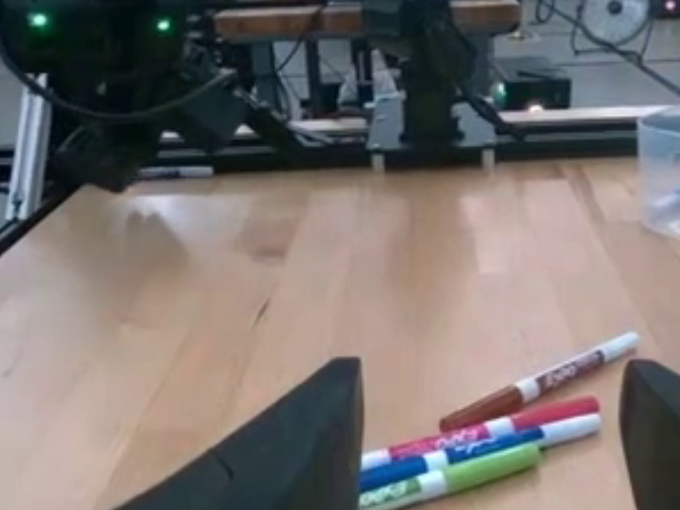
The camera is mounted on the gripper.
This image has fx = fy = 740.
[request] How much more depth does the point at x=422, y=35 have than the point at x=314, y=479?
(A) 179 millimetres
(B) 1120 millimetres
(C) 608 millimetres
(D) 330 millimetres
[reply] (C) 608 millimetres
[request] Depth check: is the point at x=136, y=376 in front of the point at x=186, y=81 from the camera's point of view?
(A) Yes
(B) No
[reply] (A) Yes
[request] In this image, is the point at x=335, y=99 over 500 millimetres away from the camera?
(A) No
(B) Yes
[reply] (B) Yes
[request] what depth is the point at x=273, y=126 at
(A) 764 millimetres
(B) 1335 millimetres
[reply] (A) 764 millimetres
